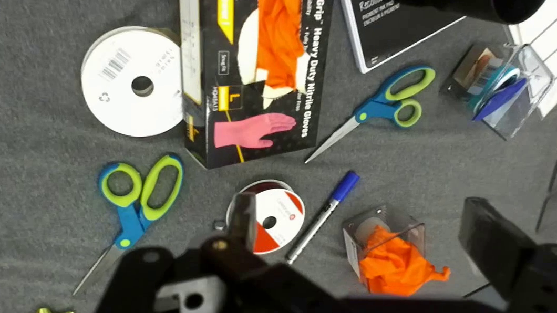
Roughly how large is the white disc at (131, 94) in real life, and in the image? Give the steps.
Physical size ≈ 10.0 cm
Opposite edges: (130, 26), (133, 136)
Size in the image = √((133 − 130)² + (136 − 26)²) = 110 px
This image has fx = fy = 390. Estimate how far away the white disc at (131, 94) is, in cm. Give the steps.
Depth = focal length × physical size ÷ size in the image = 390 × 10.0 ÷ 110 = 35.5 cm
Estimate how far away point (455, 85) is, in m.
0.535
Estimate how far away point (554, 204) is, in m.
0.811
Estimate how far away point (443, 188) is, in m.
0.641
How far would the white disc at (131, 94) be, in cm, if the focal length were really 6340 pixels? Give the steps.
Depth = focal length × physical size ÷ size in the image = 6340 × 10.0 ÷ 110 = 576.4 cm
